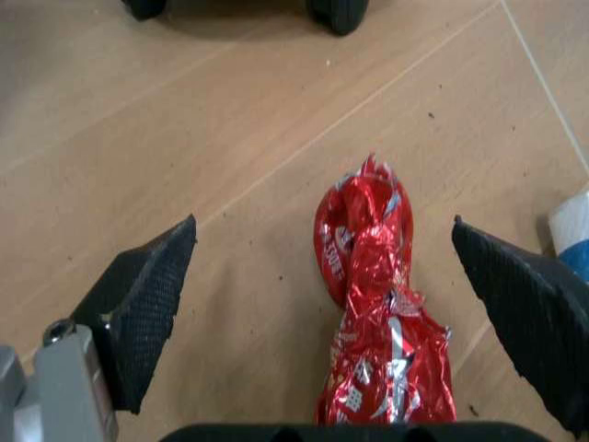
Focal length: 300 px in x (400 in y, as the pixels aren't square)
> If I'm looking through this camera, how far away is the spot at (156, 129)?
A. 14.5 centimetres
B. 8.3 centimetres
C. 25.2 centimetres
C. 25.2 centimetres
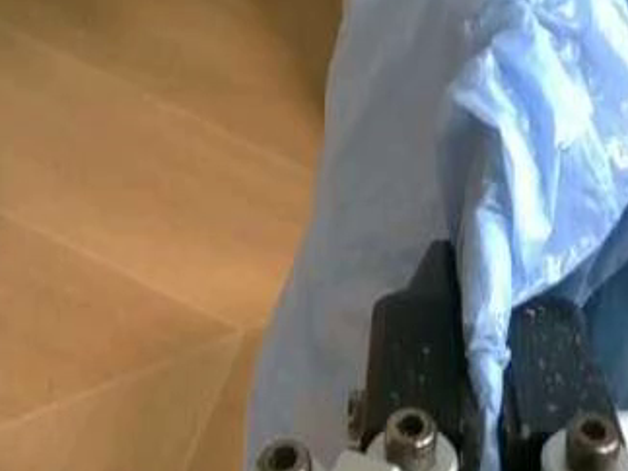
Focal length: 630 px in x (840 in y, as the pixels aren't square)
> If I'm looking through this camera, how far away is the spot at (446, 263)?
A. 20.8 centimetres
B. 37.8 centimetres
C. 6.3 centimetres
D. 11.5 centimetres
D. 11.5 centimetres
